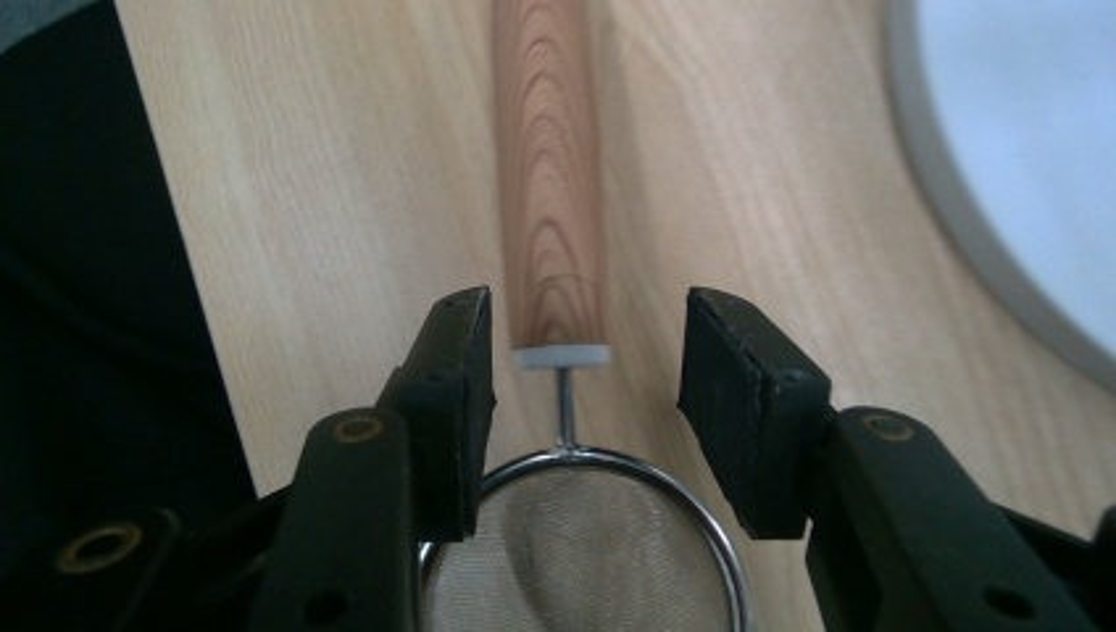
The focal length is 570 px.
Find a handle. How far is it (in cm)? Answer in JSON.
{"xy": [551, 219], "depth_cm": 11.7}
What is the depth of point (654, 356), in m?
0.14
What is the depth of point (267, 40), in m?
0.15
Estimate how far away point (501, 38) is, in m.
0.13
